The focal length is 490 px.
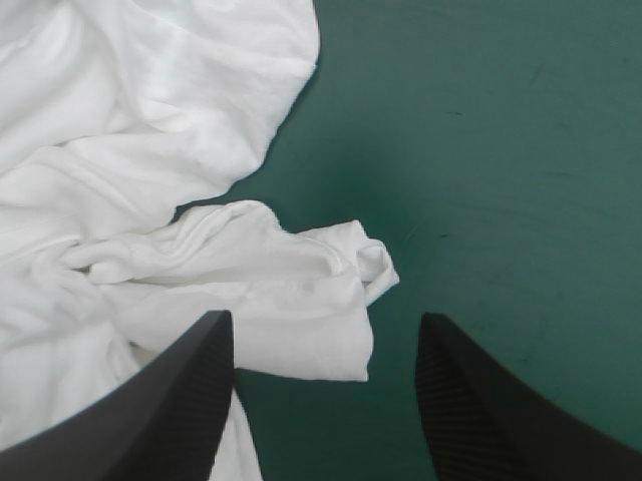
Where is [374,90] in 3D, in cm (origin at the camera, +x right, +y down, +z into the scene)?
(2.4, -5.6, 22.0)

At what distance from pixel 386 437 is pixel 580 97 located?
176mm

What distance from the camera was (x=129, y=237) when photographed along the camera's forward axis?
0.717 feet

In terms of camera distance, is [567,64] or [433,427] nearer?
[433,427]

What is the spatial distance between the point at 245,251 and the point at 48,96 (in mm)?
108

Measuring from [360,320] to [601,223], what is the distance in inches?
4.55

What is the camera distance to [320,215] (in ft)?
0.742

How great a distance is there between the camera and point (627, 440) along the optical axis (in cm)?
22.8

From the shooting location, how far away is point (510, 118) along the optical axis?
0.714ft

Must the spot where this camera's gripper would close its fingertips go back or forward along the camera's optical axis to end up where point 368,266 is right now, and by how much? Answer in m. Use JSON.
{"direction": "forward", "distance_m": 0.094}

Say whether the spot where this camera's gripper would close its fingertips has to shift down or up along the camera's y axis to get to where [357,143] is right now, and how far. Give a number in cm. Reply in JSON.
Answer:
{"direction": "up", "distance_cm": 6.5}

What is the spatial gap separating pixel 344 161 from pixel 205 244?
72 millimetres

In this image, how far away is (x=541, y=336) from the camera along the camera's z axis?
226 mm

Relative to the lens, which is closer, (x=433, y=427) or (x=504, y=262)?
(x=433, y=427)

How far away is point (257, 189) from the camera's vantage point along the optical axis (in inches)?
8.94

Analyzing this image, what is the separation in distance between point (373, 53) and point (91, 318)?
0.170 meters

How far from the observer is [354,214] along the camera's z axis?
0.226 m

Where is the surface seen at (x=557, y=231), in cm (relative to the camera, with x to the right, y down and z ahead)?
(10.5, 0.7, 22.1)

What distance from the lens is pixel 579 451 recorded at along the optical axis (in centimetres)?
6.7

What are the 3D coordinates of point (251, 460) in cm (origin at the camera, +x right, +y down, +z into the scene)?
(-3.3, 11.6, 23.7)

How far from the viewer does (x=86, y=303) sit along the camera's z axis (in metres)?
0.220

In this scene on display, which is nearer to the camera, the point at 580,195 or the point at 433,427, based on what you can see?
the point at 433,427

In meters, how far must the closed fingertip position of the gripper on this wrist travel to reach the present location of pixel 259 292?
0.092

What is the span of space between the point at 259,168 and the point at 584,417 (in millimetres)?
187

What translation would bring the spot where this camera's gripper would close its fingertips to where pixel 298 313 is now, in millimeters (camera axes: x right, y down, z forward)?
(-10, 8, 82)
